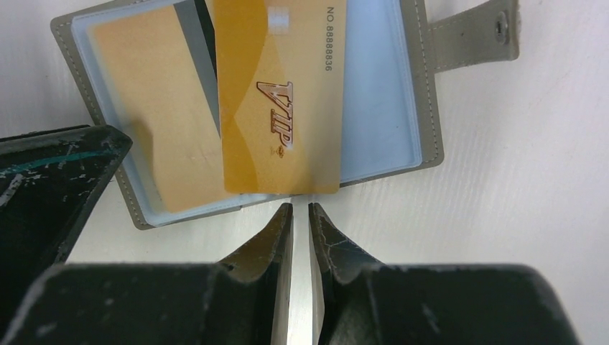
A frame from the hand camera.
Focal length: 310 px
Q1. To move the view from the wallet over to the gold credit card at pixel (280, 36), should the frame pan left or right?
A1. left

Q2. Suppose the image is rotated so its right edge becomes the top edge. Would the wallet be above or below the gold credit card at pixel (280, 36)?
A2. above

